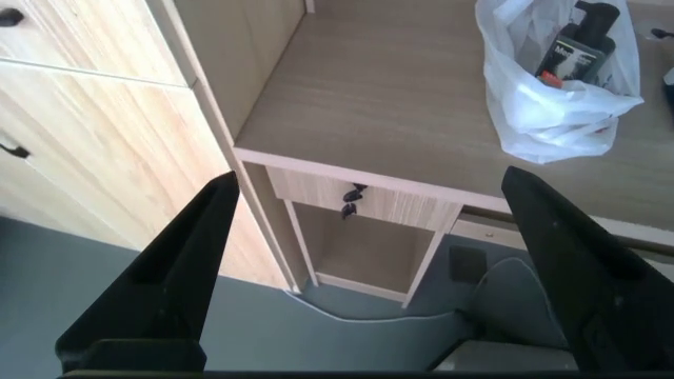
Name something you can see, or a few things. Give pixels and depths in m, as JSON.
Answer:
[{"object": "dark pump bottle", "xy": [579, 47], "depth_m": 0.381}, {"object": "white shopping bag", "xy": [527, 100], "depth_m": 0.358}, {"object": "small black handle", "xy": [353, 198], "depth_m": 0.443}]

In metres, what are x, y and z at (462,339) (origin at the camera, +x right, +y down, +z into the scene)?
(0.318, 0.367, 0.871)

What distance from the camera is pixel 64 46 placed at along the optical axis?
327mm

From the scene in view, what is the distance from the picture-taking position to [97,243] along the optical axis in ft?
3.589

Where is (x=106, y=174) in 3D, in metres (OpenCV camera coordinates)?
(-0.375, -0.033, 0.560)

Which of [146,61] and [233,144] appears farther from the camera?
[233,144]

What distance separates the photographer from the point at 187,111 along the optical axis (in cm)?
36.6

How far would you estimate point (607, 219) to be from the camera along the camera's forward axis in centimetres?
38.2

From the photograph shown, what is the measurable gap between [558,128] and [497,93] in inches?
3.13

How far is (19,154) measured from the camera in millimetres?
543

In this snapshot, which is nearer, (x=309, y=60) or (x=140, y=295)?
(x=140, y=295)

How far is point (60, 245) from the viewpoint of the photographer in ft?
3.587

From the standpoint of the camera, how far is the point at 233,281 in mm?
1002

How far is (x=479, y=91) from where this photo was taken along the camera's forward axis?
46.9cm

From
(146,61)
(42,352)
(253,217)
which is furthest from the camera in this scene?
(42,352)

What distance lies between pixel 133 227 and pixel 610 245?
2.922ft

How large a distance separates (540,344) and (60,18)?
1.096 metres

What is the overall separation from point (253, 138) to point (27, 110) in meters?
0.292
